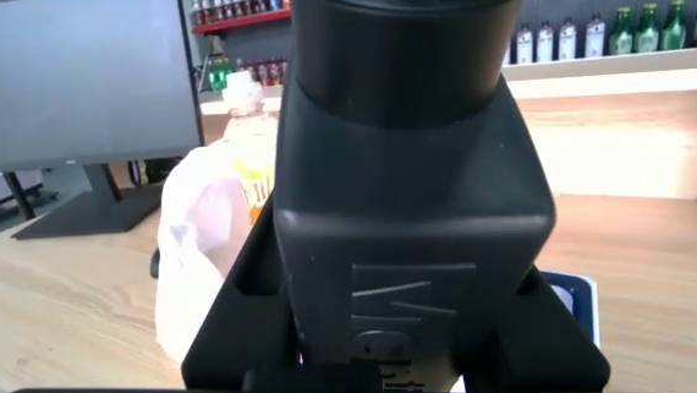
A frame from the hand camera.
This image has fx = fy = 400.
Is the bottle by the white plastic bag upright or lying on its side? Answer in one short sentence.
The bottle is upright.
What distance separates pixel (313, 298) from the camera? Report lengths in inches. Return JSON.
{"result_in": 2.6}
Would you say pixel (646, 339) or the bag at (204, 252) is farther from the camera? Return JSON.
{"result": "bag at (204, 252)"}
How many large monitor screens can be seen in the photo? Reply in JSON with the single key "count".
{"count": 1}
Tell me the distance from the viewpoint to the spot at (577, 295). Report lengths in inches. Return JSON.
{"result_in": 11.3}
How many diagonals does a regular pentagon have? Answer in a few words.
Five diagonals
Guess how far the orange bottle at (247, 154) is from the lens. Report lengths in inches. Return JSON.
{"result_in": 16.4}
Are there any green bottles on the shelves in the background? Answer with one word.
Yes
